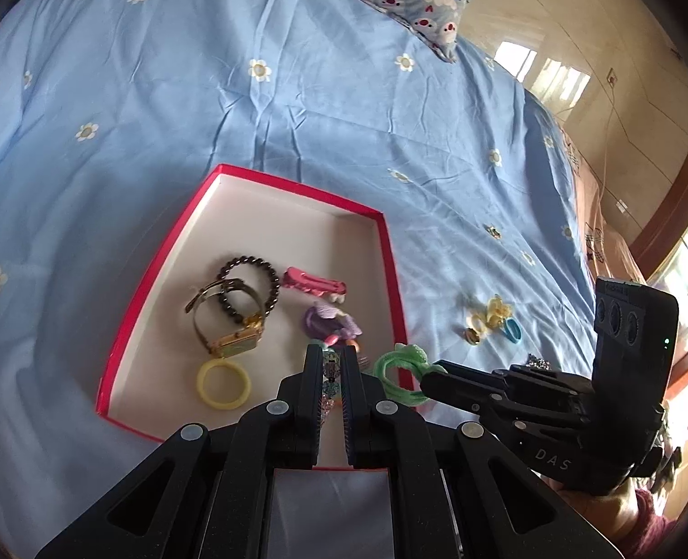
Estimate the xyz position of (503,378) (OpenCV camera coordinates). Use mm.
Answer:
(104, 63, 151)

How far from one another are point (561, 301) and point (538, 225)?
30.7cm

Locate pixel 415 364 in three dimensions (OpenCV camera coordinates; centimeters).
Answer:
(4.5, 5.2, 16.5)

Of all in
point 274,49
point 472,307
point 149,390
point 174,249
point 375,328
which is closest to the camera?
point 149,390

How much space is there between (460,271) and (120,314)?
1.326 ft

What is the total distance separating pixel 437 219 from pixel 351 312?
0.246 meters

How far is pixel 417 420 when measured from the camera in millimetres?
72

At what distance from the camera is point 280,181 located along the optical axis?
31.0 centimetres

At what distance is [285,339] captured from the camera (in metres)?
0.216

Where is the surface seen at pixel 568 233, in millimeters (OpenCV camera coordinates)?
(656, -134, 614)

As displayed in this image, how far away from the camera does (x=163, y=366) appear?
0.524 ft

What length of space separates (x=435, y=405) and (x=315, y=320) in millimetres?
131

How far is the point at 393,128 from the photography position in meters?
0.521

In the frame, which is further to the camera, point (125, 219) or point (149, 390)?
point (125, 219)

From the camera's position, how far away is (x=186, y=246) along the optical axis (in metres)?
0.231

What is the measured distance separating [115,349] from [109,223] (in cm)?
17.2

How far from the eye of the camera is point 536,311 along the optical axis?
0.394m

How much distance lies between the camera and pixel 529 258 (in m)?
0.528

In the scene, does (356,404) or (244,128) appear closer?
(356,404)

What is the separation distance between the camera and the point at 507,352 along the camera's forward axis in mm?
301

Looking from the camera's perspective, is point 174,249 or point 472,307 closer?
point 174,249

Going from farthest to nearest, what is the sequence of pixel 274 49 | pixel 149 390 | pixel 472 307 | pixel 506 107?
pixel 506 107
pixel 274 49
pixel 472 307
pixel 149 390

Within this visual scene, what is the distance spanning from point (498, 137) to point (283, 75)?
1.822 ft
